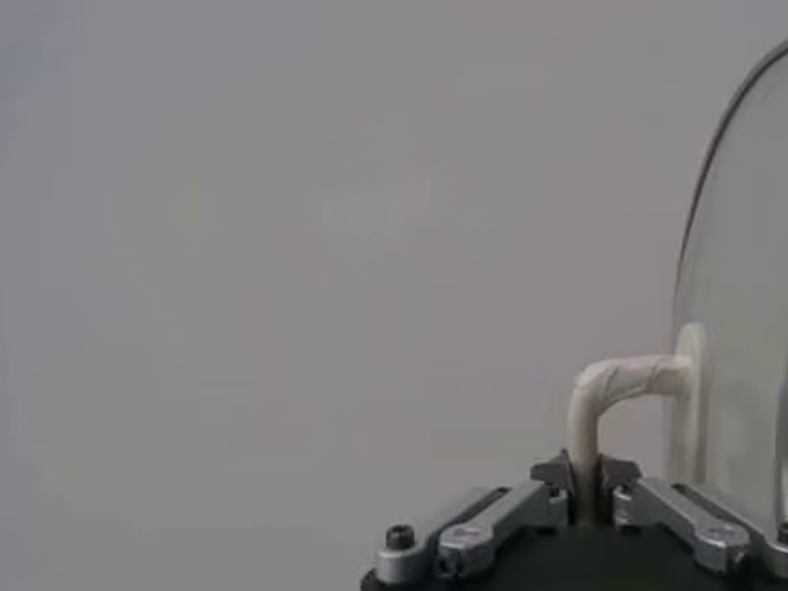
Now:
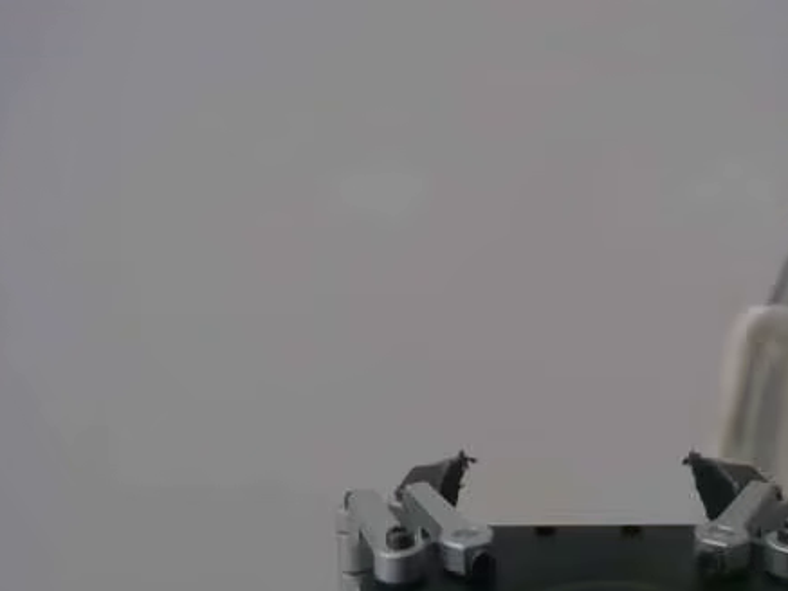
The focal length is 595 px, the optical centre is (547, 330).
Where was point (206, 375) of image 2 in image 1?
[203, 426]
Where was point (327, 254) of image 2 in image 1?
[317, 288]
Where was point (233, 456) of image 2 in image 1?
[237, 509]
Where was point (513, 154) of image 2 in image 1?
[505, 162]
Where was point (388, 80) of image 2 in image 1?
[366, 97]
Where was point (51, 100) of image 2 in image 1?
[22, 152]
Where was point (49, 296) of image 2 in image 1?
[36, 356]
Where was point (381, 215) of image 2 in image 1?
[371, 241]
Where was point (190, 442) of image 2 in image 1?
[191, 497]
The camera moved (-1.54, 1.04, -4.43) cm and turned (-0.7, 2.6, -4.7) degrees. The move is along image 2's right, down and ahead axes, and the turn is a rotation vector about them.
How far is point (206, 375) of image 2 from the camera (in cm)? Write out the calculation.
Same point in image 1: (203, 426)
Lens distortion: small
With the camera's turn undone = (203, 426) rotated by (0.7, -2.6, 4.7) degrees = (160, 391)
Shift in x = 160 - 206 = -46 px
Pixels from centre = 160 - 547 = -387 px
Depth = (focal length * move right - pixels from centre * move ahead) / shift = (595 * (-1.54) - (-387) * (-4.43)) / (-46) = (-916.3 - 1714.41) / (-46) = -2630.71 / (-46) = 57.2 cm
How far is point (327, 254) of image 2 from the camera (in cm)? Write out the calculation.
Same point in image 1: (317, 288)
Lens distortion: small
With the camera's turn undone = (317, 288) rotated by (0.7, -2.6, 4.7) degrees = (290, 260)
Shift in x = 290 - 327 = -37 px
Pixels from centre = 290 - 547 = -257 px
Depth = (focal length * move right - pixels from centre * move ahead) / shift = (595 * (-1.54) - (-257) * (-4.43)) / (-37) = (-916.3 - 1138.51) / (-37) = -2054.81 / (-37) = 55.5 cm
